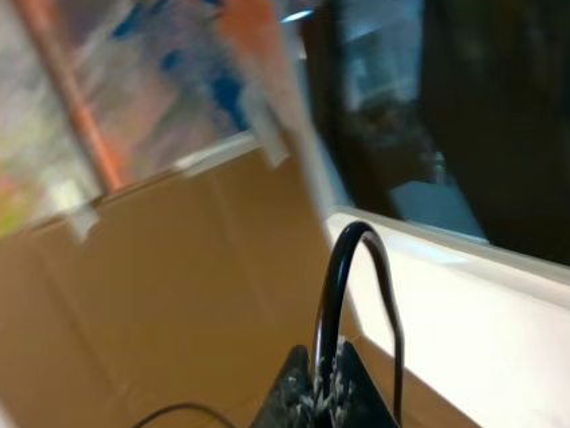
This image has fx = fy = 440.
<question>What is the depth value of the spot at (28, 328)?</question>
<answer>Around 0.826m</answer>
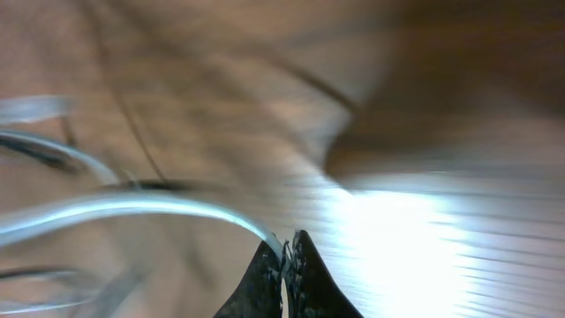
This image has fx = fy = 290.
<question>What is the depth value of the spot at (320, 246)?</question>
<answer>Around 0.127m</answer>
